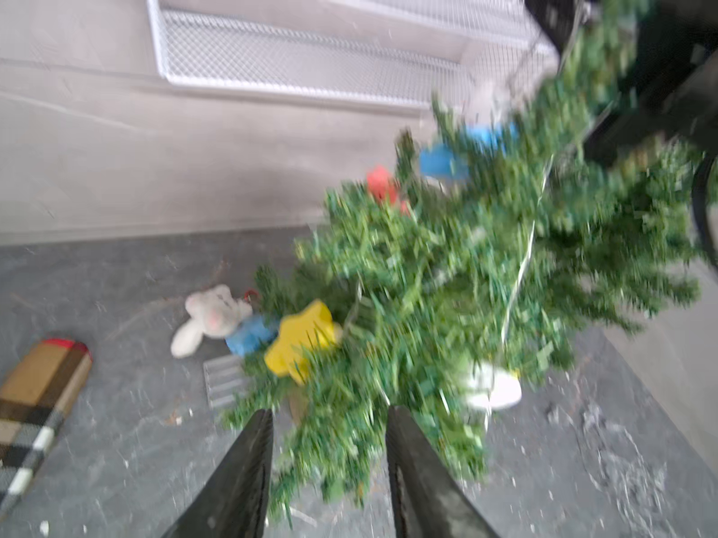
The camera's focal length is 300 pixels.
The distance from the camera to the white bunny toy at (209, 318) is 38.2cm.
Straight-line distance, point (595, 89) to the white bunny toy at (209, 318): 40.7cm.
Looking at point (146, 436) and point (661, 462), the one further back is point (661, 462).
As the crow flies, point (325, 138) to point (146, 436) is 45.7cm.
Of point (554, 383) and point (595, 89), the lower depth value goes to point (595, 89).
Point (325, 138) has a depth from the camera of 49.3cm.
